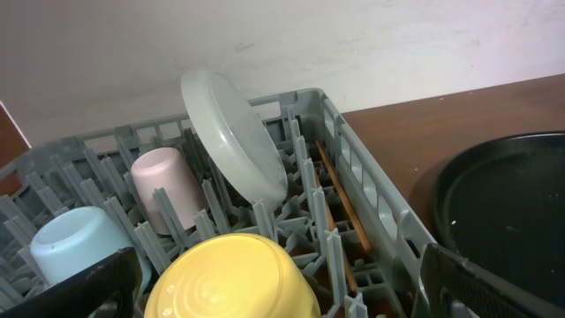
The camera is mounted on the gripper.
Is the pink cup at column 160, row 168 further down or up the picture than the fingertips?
up
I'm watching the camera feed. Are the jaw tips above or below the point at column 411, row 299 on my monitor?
above
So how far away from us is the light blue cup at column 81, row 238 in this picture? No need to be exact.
23 cm
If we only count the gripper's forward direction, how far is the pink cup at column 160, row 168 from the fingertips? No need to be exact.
20 cm
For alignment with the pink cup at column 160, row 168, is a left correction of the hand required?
yes
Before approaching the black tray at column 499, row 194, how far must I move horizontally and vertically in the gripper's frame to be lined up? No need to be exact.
25 cm to the right, 11 cm down
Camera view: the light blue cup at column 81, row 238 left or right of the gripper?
left
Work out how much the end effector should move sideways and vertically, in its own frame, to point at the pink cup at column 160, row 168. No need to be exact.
13 cm to the left, 7 cm down
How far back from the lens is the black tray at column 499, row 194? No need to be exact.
33 cm
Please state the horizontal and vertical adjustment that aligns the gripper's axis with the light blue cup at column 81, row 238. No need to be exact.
16 cm to the left, 8 cm down
